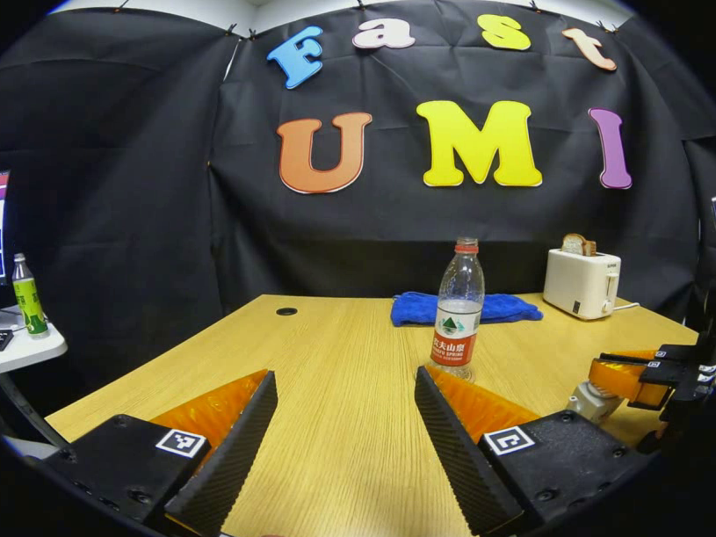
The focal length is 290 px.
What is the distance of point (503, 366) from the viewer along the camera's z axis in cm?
35.7

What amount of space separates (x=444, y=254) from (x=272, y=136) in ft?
2.19

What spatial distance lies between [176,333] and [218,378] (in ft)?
1.58

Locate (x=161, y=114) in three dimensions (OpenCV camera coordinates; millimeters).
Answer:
(-591, -521, 565)

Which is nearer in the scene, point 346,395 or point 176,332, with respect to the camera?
point 346,395

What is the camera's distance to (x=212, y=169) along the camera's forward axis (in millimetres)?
794

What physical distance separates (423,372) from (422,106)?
81.8 cm

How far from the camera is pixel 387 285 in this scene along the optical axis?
774mm

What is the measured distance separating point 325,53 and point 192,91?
49.8 centimetres

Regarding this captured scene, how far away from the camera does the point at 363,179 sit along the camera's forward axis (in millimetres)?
748

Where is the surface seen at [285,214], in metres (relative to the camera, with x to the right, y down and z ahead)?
(-0.213, -0.181, 0.788)

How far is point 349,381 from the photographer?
0.35m

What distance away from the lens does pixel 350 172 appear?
0.75 metres

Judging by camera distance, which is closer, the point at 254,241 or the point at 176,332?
the point at 176,332

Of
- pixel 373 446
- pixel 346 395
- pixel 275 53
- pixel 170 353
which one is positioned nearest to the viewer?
pixel 373 446

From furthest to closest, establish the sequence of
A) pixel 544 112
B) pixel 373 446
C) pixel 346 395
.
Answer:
1. pixel 544 112
2. pixel 346 395
3. pixel 373 446

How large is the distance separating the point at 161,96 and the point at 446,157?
2.956 ft

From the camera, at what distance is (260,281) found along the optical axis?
851 millimetres

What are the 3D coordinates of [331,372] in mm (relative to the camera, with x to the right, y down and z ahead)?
(-37, 169, 376)

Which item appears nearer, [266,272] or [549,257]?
[549,257]

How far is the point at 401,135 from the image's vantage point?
28.24 inches

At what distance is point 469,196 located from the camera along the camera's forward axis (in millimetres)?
693

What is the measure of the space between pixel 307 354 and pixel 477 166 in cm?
67.3
